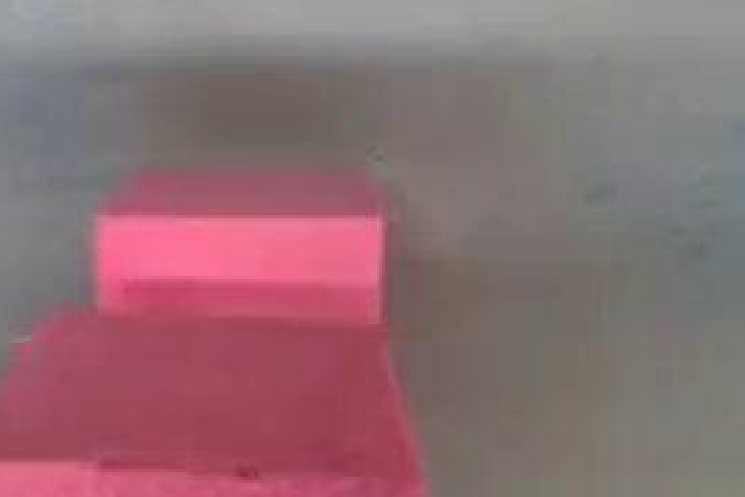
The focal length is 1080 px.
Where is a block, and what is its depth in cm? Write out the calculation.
Location: (188, 238)
Opposite edges: (95, 235), (382, 247)
Size in the image = √((382 − 95)² + (247 − 235)²) = 287 px
Physical size ≈ 6.1 cm
Distance from the camera = focal length × physical size / size in the image = 1080 × 6.1 / 287 = 23.0 cm
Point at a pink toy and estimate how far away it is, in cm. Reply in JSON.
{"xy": [182, 490], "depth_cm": 12.1}
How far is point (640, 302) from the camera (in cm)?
29.3
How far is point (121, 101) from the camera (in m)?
0.28
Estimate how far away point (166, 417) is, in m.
0.14
